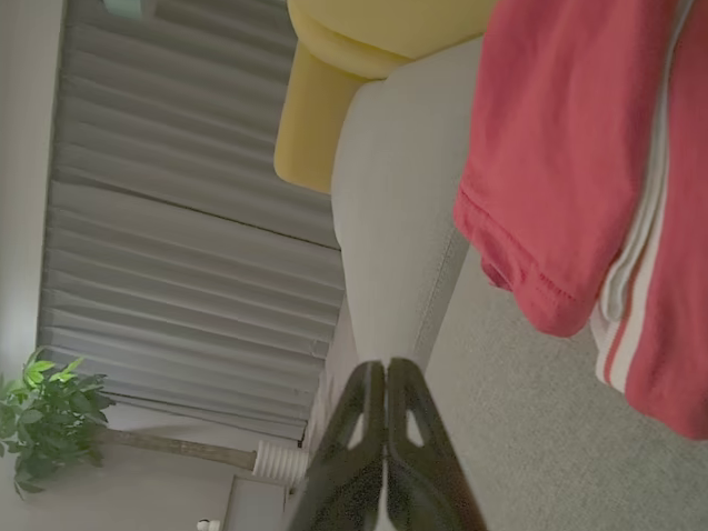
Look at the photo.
Q: How far into the scene is the cloth at (591, 112), counting from the camera?
[A] 1.1 ft
[B] 0.6 ft
A: B
Q: Compute the depth of pixel (27, 294) in camera coordinates.
[A] 6.4 ft
[B] 13.0 ft
A: B
Q: Guess how far pixel (6, 523) is from the lens.
[A] 9.5 ft
[B] 4.6 ft
A: A
Q: pixel (260, 76) or pixel (306, 138) nearer to camera
[A] pixel (260, 76)
[B] pixel (306, 138)
A: B
Q: What depth would a depth sensor at the camera report for pixel (103, 280)?
[A] 19.4 ft
[B] 13.1 ft
[C] 8.9 ft
A: B
Q: Checking: how far is pixel (310, 341) from my camera right now?
[A] 8.0 ft
[B] 13.8 ft
A: B
Q: Check: pixel (426, 4) nearer than 2 ft to camera?
[A] Yes
[B] No
A: B
